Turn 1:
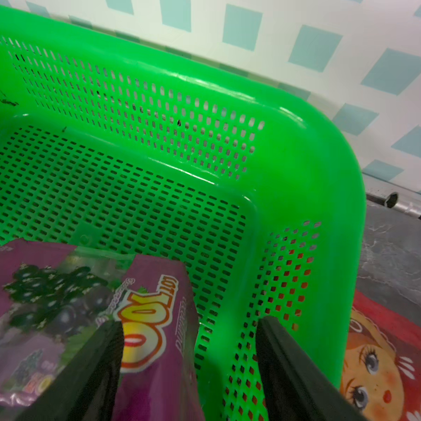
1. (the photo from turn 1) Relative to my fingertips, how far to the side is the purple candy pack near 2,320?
88 mm to the left.
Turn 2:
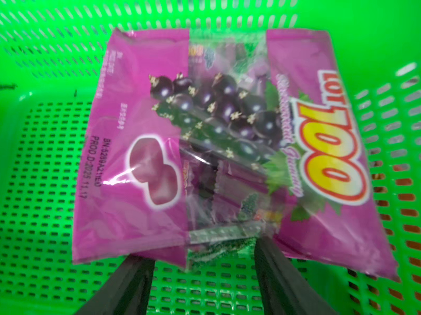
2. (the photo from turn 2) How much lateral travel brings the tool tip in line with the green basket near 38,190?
166 mm to the left.
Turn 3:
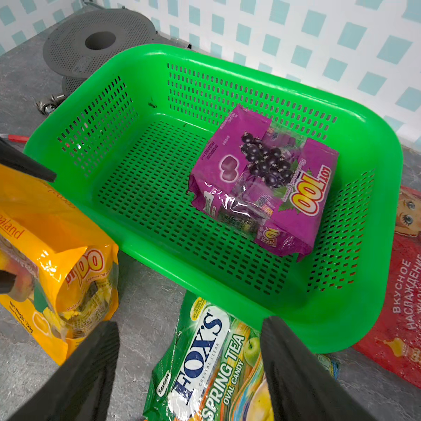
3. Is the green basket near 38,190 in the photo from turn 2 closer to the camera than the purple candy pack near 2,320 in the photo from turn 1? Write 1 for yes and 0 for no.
0
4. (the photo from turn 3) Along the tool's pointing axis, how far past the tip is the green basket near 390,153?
Around 185 mm.
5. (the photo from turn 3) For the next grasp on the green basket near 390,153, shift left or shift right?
Right.
